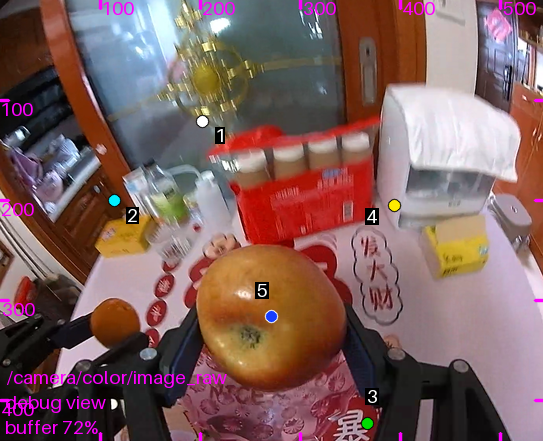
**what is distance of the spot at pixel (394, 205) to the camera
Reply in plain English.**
The spot at pixel (394, 205) has a depth from the camera of 432mm.

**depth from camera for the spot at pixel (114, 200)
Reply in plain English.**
Looking through the camera, the spot at pixel (114, 200) is about 1488mm away.

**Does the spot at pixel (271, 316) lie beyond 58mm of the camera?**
yes

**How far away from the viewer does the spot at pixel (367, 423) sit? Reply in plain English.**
From the viewpoint of this photo, the spot at pixel (367, 423) is 230mm away.

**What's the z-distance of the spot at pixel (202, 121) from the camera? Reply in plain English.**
The spot at pixel (202, 121) is at a depth of 534mm.

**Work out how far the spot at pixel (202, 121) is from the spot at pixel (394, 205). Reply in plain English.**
The distance of the spot at pixel (202, 121) from the spot at pixel (394, 205) is about 476mm.

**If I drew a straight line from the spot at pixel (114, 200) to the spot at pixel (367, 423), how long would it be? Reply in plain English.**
The estimated distance from the spot at pixel (367, 423) to the spot at pixel (114, 200) is 1866mm.

